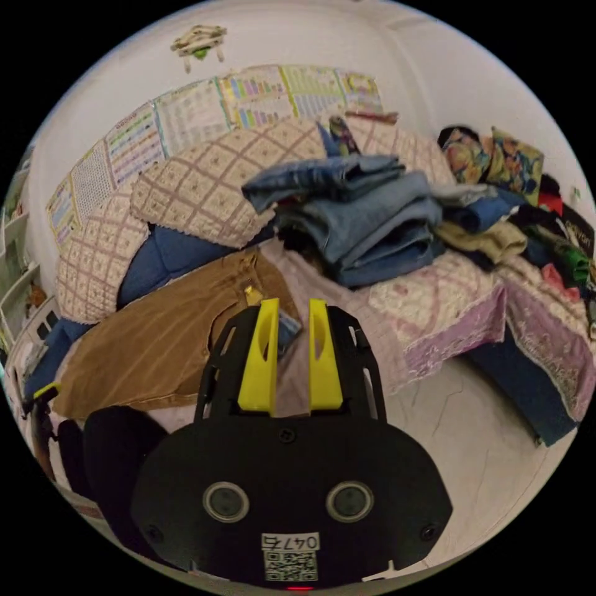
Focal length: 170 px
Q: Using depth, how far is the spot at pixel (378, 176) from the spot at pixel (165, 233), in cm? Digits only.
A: 92
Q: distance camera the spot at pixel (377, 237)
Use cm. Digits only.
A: 32
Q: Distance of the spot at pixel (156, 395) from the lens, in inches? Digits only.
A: 9
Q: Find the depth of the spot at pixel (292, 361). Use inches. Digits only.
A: 12
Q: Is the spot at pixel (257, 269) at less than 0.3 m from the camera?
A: no
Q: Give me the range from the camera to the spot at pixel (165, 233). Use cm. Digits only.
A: 67
